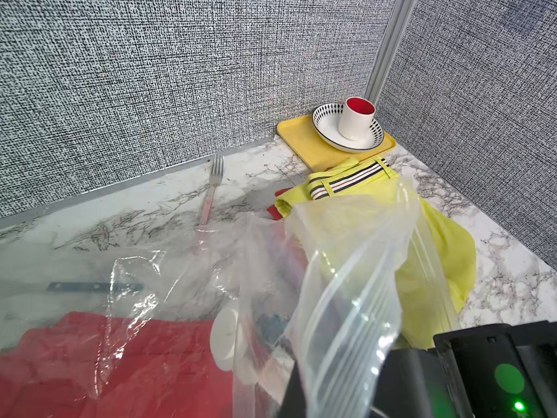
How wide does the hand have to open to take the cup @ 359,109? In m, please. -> 0.081 m
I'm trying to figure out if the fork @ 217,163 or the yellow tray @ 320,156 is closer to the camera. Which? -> the fork
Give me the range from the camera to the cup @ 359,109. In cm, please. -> 68.4 cm
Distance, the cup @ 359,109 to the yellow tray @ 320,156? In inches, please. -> 6.9 in
